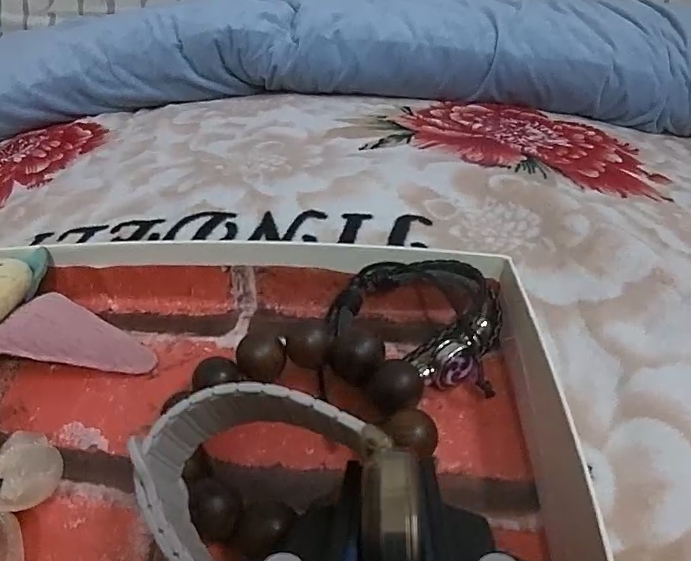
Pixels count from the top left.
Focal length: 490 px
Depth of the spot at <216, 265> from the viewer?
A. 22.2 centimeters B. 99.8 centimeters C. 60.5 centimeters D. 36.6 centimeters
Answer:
A
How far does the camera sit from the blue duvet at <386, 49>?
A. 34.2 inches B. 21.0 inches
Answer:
B
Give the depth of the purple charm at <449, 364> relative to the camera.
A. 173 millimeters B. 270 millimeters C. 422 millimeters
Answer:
A
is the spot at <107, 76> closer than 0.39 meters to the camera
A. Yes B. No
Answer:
B
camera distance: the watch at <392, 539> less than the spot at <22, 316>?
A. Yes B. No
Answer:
A
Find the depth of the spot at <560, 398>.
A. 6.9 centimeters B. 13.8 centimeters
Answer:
B
